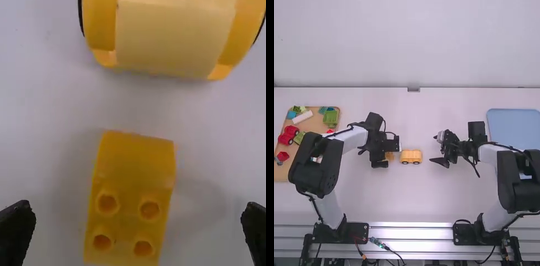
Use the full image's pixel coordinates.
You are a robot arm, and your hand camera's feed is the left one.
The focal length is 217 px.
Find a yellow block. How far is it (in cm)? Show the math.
Location: (130, 177)
Endpoints: (90, 194), (168, 207)
Size in the image = sqrt((168 - 90)**2 + (207 - 194)**2) = 79 px
Physical size ~ 3.1 cm
Distance from the camera = focal length * physical size / size in the image = 217 * 3.1 / 79 = 8.5 cm
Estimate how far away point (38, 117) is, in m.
0.101
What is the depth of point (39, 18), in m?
0.095
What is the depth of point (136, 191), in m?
0.083
